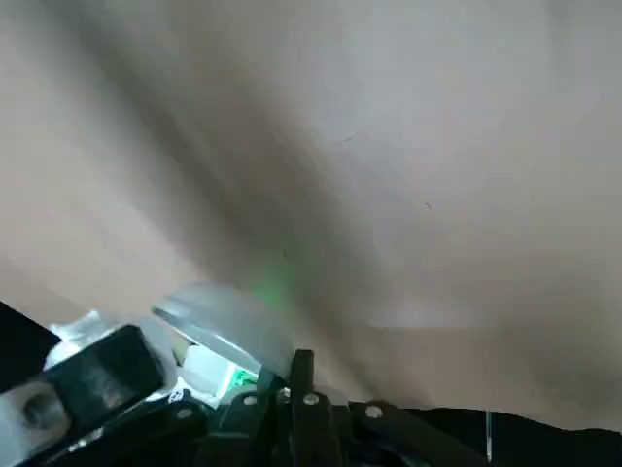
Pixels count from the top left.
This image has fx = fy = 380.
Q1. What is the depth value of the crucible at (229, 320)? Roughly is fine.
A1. 14 cm.

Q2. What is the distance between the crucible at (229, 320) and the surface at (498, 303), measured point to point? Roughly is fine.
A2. 40 cm.

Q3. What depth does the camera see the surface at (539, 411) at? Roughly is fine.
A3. 62 cm.

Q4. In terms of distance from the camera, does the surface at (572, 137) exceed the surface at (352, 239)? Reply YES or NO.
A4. NO.

